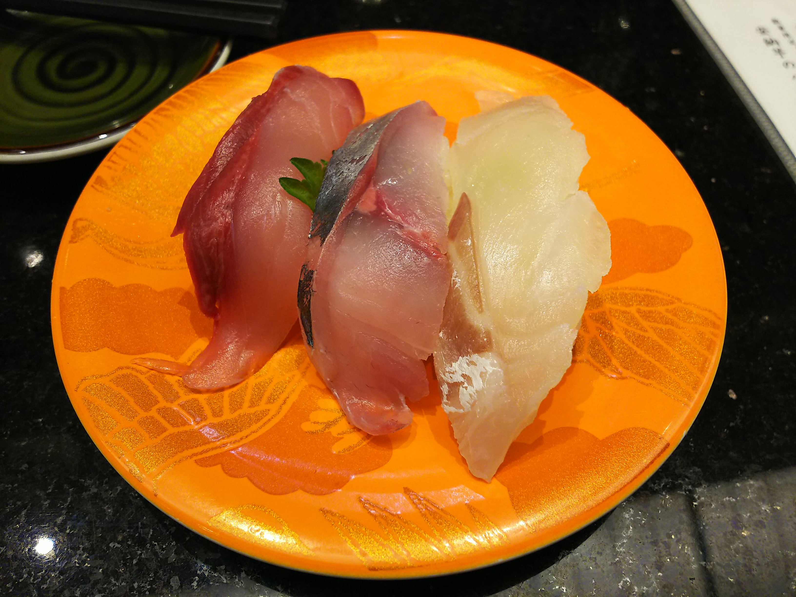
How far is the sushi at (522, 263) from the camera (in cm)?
14.1
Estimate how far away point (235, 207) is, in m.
0.136
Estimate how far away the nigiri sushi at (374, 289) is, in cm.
14.3
